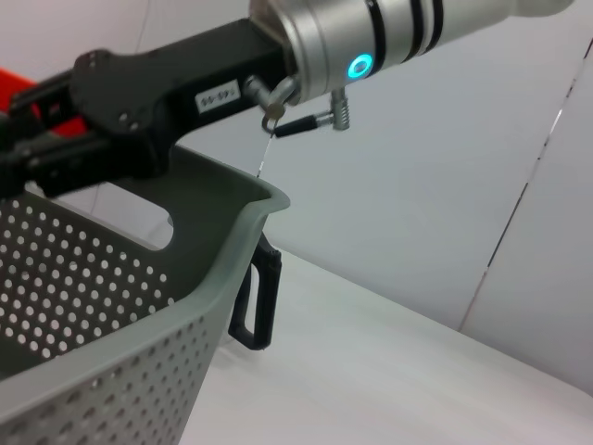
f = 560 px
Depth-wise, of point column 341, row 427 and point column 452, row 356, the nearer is point column 341, row 427.
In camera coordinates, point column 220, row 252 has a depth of 0.23 m.
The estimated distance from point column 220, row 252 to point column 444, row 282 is 0.69 m.
